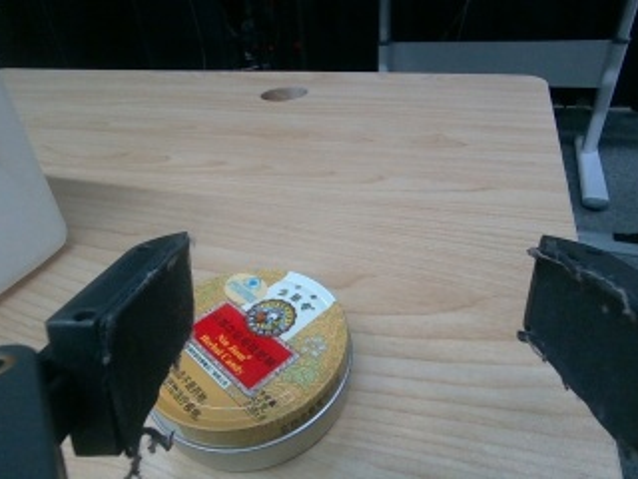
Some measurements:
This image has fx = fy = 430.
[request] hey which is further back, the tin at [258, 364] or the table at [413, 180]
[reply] the table
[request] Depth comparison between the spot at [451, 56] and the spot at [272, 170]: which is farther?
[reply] the spot at [451, 56]
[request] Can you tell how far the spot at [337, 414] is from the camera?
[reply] 141 mm
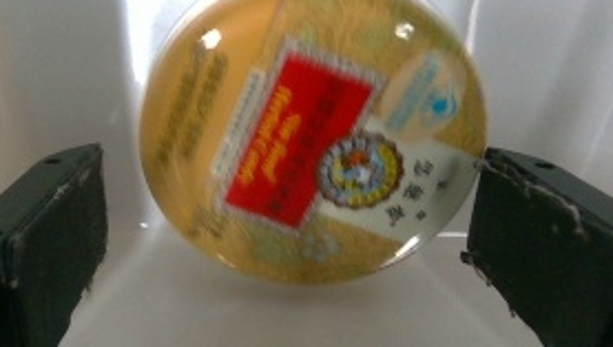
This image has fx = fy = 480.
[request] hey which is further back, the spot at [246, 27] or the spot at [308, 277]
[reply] the spot at [308, 277]
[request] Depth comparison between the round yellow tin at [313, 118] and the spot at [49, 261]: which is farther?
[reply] the round yellow tin at [313, 118]
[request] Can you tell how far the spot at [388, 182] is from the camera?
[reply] 102 mm
